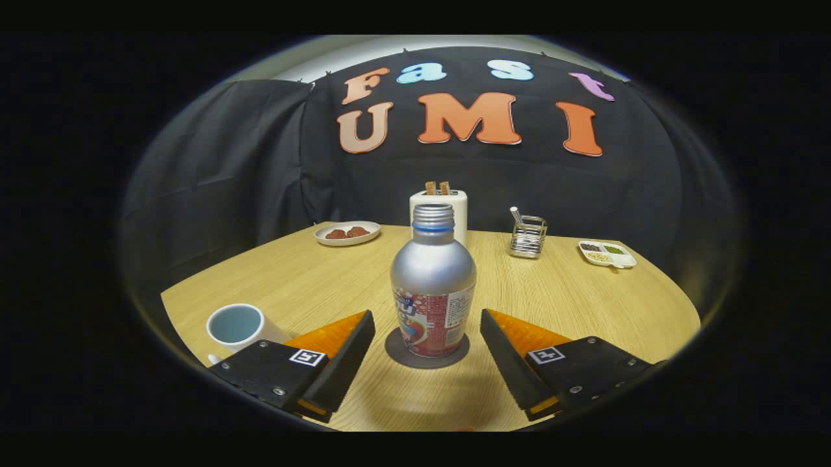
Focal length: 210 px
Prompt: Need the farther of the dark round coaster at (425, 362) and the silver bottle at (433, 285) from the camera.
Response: the dark round coaster

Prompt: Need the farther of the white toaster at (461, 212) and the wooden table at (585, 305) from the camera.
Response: the white toaster

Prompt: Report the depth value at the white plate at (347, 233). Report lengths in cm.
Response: 65.4 cm

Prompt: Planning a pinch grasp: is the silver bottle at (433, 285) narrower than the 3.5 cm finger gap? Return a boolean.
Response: false

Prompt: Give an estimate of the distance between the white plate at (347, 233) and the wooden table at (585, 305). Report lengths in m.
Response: 0.669 m

